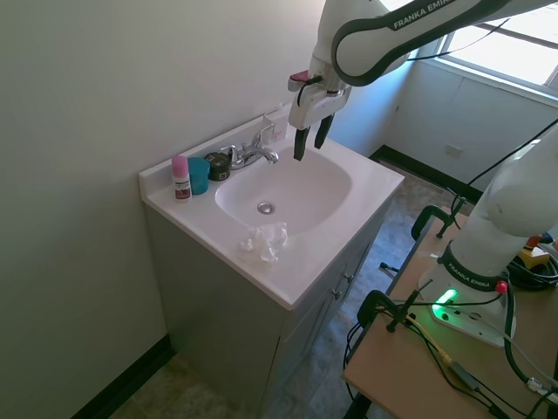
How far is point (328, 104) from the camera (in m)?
0.73
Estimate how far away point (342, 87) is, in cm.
69.0
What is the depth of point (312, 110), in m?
0.69
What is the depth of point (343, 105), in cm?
80.7
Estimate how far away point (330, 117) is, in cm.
80.0
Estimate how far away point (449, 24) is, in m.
0.47
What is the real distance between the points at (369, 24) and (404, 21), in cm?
5.2
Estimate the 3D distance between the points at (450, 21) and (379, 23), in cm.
9.6
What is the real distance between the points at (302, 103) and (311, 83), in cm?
4.1
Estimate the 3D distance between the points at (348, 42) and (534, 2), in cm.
24.8
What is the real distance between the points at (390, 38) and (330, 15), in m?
0.16
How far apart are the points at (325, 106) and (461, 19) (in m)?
0.31
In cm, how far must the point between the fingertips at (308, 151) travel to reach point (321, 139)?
4.6
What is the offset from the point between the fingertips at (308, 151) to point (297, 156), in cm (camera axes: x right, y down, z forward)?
-2.7, 1.8, -3.6
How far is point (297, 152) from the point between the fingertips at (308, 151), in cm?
5.3
